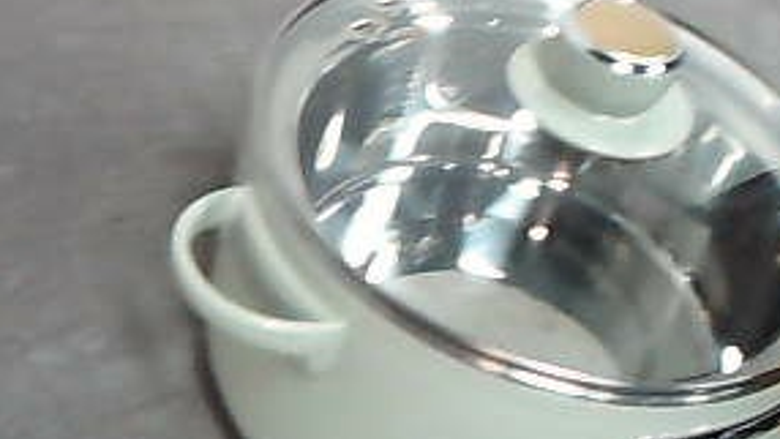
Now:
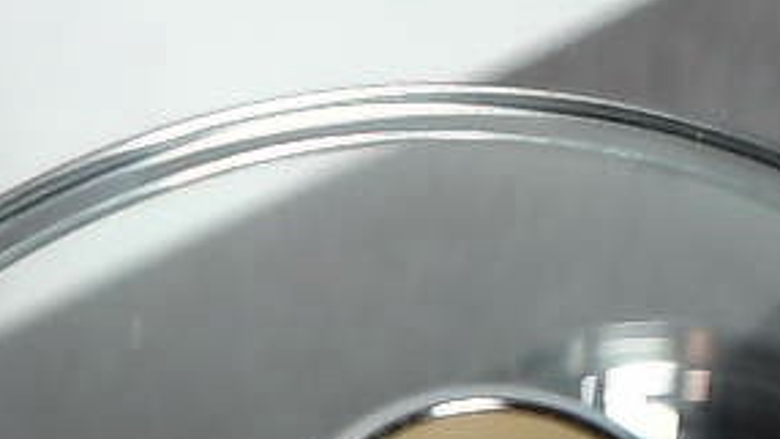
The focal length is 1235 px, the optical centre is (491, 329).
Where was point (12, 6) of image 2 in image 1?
out of view
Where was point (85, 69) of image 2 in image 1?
out of view
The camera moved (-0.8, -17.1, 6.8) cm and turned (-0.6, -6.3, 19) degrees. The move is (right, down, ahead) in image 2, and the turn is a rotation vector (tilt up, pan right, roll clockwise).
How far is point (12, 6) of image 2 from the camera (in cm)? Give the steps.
Same point in image 1: out of view, so can't triangulate
Depth ≈ 59.9 cm
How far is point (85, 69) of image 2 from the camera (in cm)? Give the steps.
Same point in image 1: out of view, so can't triangulate
Depth ≈ 64.7 cm
